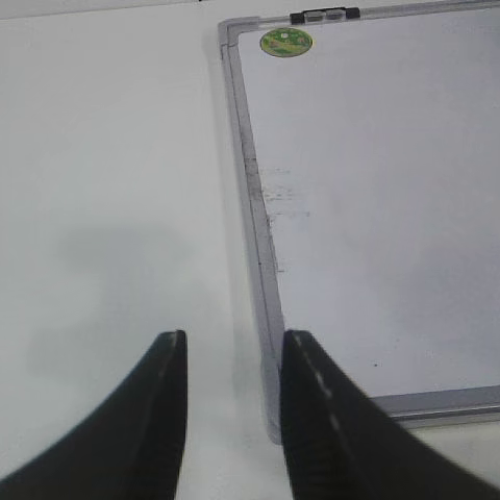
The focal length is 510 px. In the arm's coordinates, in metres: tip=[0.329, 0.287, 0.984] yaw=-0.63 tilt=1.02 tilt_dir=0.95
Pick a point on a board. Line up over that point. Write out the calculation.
Board: at (392, 229)
Going straight down, the gripper lands: below the image
Offset right in the image ≈ 0.120 m
Offset up in the image ≈ 0.187 m
Image right, in the arm's axes = (cos(yaw), sin(yaw)) = (cos(-0.63), sin(-0.63)) = (0.808, -0.589)
Image up, in the arm's axes = (-sin(yaw), cos(yaw)) = (0.589, 0.808)
Move = offset right × image right + offset up × image up = 0.120 × (0.808, -0.589) + 0.187 × (0.589, 0.808) = (0.207, 0.080) m
New position = tip + move = (0.329, 0.287) + (0.207, 0.080) = (0.536, 0.367) m
Length of the move = √(0.207² + 0.080²) = 0.222 m
Lined up to begin with (within 0.02 m)? 0.222 ≥ 0.02, so no
